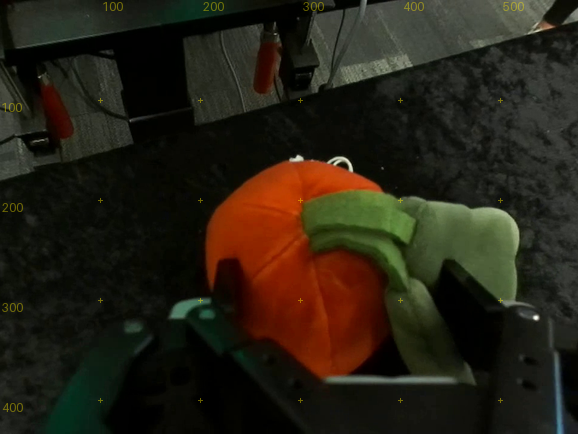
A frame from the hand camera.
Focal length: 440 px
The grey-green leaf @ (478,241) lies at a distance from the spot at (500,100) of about 143 millimeters.
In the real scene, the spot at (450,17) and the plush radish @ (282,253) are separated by 1915 millimeters, point to point.
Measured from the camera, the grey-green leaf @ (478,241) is 167 millimeters away.
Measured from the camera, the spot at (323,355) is 156 millimeters away.
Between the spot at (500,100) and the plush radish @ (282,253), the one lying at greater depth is the spot at (500,100).
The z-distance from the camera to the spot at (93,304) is 188 millimeters.
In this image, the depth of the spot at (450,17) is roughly 1783 millimeters.
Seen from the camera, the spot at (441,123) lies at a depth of 259 millimeters.
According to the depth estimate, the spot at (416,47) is 1680 millimeters from the camera.
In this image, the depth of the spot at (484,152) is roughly 255 millimeters.
